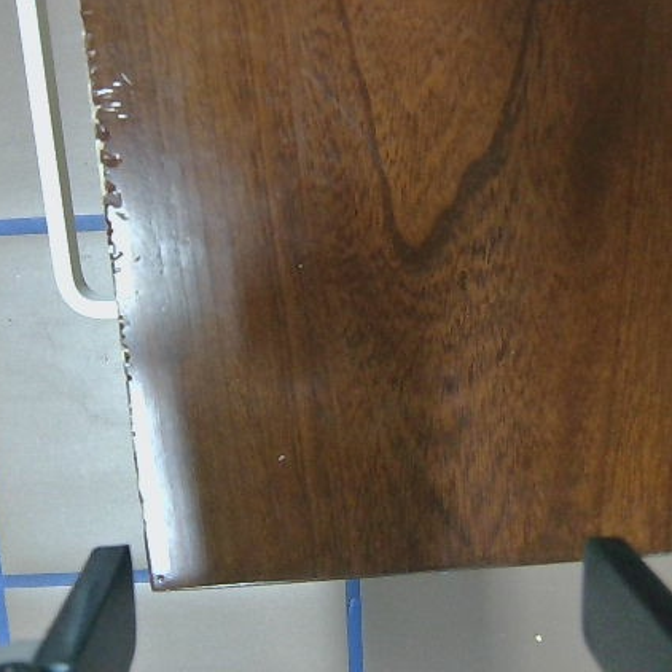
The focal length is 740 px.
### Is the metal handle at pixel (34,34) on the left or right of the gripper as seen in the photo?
left

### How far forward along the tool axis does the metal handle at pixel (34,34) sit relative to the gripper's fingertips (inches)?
5.4

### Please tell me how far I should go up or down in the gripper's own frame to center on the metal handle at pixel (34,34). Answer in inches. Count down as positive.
-5.6

